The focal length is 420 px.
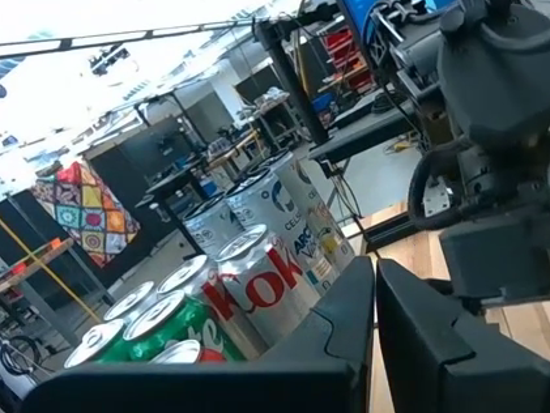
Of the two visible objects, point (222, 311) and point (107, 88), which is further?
point (107, 88)

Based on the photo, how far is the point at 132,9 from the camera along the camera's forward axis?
455.0 centimetres

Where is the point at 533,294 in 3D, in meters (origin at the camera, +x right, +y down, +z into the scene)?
(0.146, 0.050, 0.221)

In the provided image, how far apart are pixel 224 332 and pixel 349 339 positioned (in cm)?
31.2

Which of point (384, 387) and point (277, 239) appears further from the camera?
point (384, 387)

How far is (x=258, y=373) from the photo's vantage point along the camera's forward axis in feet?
0.12

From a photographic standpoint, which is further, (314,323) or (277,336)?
(277,336)

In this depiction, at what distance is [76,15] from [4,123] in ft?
4.47

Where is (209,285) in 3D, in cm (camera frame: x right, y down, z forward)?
(-5.5, 6.9, 38.3)

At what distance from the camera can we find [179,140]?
4.76 metres

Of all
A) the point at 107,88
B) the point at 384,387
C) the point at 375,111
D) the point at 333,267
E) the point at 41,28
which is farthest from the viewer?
the point at 107,88

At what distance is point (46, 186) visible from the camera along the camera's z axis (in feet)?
15.47

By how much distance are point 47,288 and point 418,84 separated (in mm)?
4491

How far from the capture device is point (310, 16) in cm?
121.1

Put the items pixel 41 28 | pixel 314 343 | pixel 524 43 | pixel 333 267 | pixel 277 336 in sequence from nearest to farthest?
pixel 314 343
pixel 524 43
pixel 277 336
pixel 333 267
pixel 41 28

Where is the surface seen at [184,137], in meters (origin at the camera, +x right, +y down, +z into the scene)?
(-0.956, -0.746, 4.773)

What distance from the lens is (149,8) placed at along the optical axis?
15.273 feet

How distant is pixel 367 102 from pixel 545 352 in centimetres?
99.3

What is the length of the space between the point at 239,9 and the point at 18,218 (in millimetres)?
3294

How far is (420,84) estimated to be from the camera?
0.913ft

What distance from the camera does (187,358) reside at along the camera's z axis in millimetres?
234

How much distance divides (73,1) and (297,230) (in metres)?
4.62

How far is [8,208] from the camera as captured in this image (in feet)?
14.86
